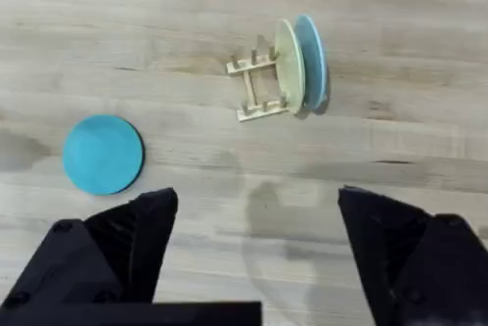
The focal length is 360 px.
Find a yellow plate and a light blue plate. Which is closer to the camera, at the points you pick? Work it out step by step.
Yellow plate: pixel (288, 62), depth ≈ 44.1 cm
Light blue plate: pixel (102, 152), depth ≈ 51.3 cm
Depths: 44.1 < 51.3
Answer: yellow plate
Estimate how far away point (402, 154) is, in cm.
49.9
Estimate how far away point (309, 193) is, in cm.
50.2
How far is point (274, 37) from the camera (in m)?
0.514
